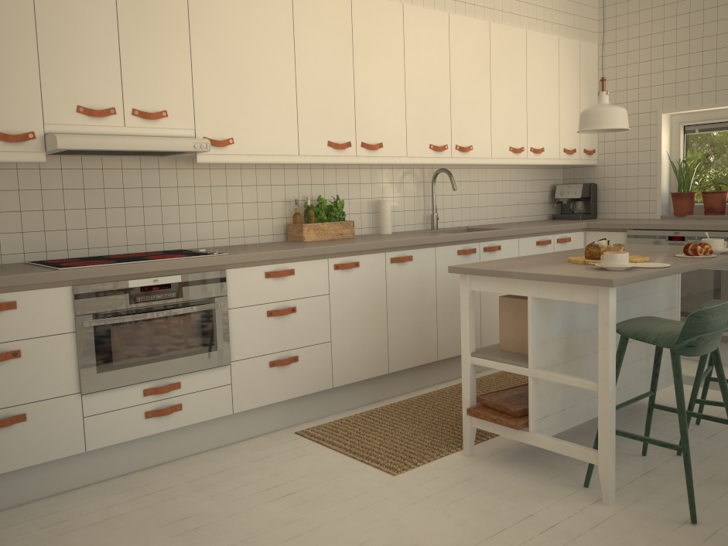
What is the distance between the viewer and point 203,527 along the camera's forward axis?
252 centimetres

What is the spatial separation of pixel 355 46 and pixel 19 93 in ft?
6.00

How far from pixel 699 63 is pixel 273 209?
327 centimetres

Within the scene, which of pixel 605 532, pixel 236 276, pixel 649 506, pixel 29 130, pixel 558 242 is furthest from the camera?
pixel 558 242

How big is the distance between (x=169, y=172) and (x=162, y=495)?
1.64 meters

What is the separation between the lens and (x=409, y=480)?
2864 millimetres

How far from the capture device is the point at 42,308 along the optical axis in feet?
8.87

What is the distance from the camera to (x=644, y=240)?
4735 millimetres

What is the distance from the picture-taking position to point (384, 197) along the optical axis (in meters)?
4.56

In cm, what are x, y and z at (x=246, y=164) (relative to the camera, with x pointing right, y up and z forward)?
(-66, 61, 387)

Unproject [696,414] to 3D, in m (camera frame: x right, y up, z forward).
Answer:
(1.36, -0.58, 2.80)

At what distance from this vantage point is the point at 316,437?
3401 millimetres

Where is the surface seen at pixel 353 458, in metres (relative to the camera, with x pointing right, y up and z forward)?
(-0.05, -0.84, 3.12)

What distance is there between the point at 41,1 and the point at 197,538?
2227mm

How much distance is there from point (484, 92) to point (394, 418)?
7.63 feet

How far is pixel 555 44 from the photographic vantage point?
5.10 metres

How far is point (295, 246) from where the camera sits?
3.61m

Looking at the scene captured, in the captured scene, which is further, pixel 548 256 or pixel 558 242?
pixel 558 242

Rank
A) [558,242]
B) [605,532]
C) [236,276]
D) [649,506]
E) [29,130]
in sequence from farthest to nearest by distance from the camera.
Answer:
[558,242]
[236,276]
[29,130]
[649,506]
[605,532]

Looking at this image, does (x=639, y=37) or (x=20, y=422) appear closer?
(x=20, y=422)

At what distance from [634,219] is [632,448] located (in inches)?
104

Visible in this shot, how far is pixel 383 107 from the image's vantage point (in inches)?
160

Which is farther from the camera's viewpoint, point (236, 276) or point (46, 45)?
point (236, 276)
